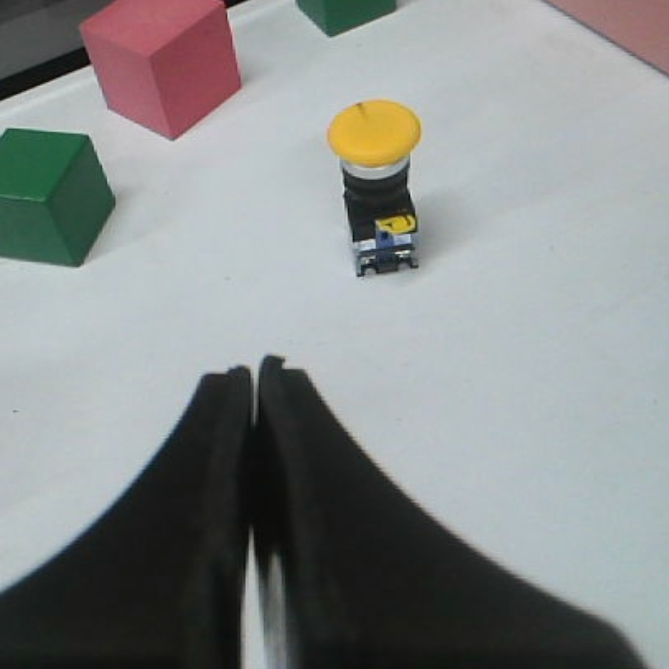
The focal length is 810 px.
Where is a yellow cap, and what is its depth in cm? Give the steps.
Pixel: (373, 132)
Endpoints: (328, 132), (421, 132)
Size in pixels = 421 − 328 = 93 px
True size ≈ 3.7 cm
Distance from the camera = focal length × true size ÷ size in pixels = 810 × 3.7 ÷ 93 = 32.2 cm
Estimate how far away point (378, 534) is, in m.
0.07
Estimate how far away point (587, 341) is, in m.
0.33
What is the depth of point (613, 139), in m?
0.40
